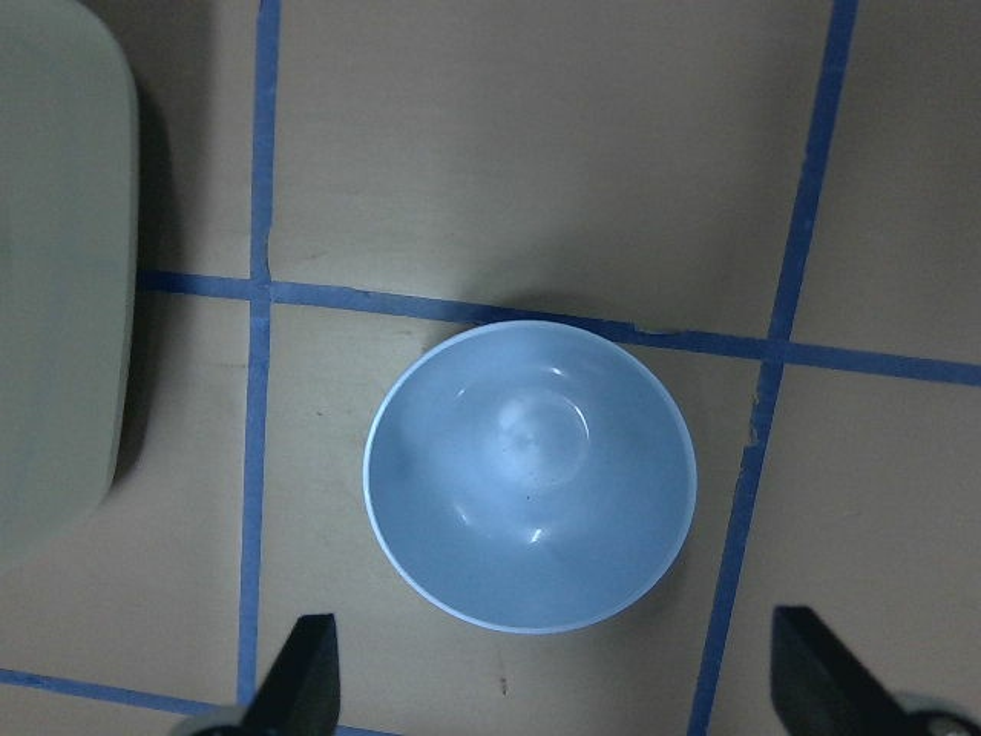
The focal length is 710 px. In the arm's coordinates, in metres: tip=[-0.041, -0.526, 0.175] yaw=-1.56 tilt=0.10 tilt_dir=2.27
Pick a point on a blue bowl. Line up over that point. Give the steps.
Blue bowl: pixel (529, 456)
Spot straight below the gripper: (553, 427)
Gap right in the picture: about -0.012 m
Gap up in the picture: about -0.015 m
Picture right, in the arm's axes = (cos(yaw), sin(yaw)) = (cos(-1.56), sin(-1.56)) = (0.011, -1.000)
Picture up, in the arm's axes = (-sin(yaw), cos(yaw)) = (1.000, 0.011)
Move = gap right * picture right + gap up * picture up = -0.012 * (0.011, -1.000) + (-0.015) * (1.000, 0.011) = (-0.015, 0.012) m
New position = tip + move = (-0.041, -0.526) + (-0.015, 0.012) = (-0.056, -0.514) m
Distance to move = sqrt((-0.015)^2 + 0.012^2) = 0.019 m
Lined up already (within 0.02 m)? 0.019 < 0.02, so yes
